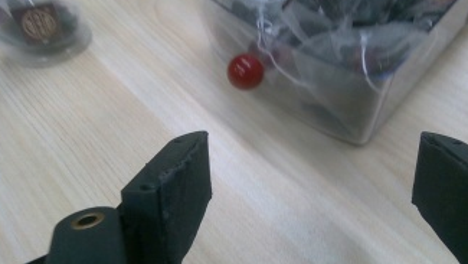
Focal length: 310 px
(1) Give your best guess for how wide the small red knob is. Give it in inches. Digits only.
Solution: 0.7
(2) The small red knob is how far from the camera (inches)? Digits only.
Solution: 5.6
